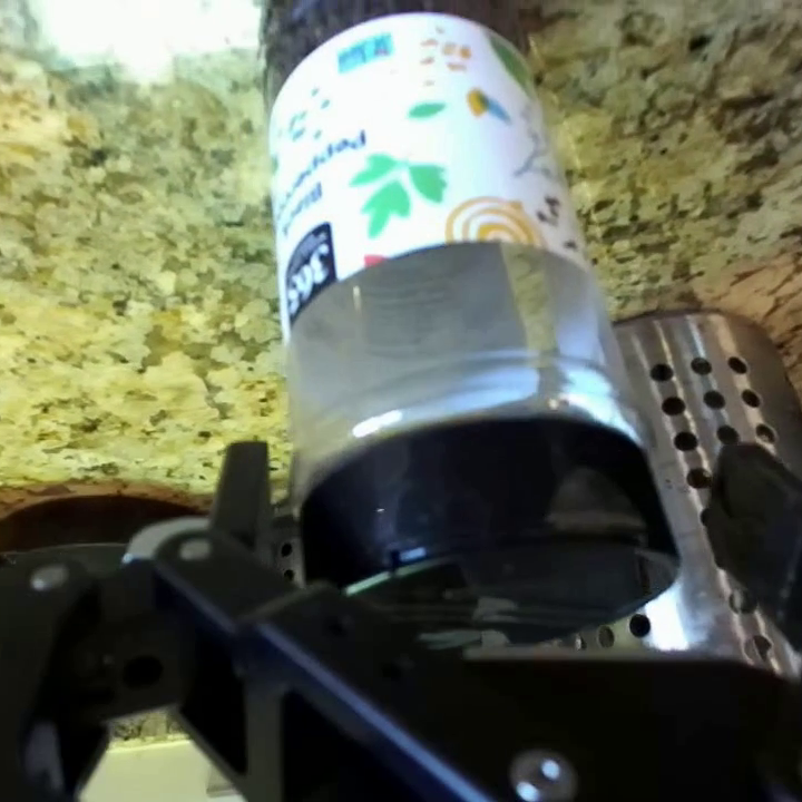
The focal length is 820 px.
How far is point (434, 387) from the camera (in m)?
0.139
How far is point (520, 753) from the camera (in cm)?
7.1
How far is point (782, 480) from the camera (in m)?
0.140
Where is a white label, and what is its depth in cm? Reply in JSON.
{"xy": [409, 143], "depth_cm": 16.0}
